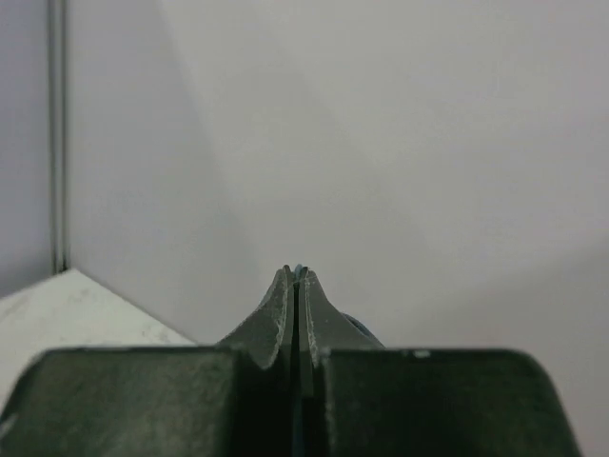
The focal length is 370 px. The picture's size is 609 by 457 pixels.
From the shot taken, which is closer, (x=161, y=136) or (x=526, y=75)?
(x=526, y=75)

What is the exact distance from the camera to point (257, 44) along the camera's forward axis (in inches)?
22.13

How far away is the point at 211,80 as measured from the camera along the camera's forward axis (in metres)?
0.612

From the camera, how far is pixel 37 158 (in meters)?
0.775

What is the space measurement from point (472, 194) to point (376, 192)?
0.435 feet

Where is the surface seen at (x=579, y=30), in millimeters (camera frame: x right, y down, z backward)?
(309, -222, -412)

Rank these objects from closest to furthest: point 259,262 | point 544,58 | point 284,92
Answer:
point 544,58 < point 284,92 < point 259,262

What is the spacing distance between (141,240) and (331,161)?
1.539ft

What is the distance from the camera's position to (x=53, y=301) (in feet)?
2.663

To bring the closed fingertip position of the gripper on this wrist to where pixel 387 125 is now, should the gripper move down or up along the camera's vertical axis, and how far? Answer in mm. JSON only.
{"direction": "up", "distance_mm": 167}

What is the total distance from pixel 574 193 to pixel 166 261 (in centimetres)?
71.3

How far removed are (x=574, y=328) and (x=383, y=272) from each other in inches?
10.56

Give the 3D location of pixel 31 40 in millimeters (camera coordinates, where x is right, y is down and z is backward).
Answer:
(-497, -347, -676)

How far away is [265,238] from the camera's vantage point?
0.664 meters

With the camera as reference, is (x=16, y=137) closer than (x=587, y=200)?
No

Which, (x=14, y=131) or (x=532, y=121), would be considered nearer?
(x=532, y=121)

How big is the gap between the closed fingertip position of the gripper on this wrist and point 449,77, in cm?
43.5

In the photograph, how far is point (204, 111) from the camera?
2.087 feet

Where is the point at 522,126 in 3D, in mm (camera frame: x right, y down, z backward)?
(274, -129, -459)

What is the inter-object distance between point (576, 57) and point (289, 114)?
36.7 cm

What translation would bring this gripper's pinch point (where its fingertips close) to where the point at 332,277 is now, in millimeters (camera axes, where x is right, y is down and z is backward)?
(53, 61, -484)

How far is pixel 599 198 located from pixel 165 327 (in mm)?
818

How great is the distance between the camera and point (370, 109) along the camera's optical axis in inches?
20.70

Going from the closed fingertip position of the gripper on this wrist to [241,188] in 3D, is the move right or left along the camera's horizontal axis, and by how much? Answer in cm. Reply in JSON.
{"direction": "left", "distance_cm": 10.6}

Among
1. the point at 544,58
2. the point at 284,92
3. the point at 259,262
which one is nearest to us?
the point at 544,58

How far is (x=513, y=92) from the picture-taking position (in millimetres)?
453

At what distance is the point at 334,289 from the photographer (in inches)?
25.13
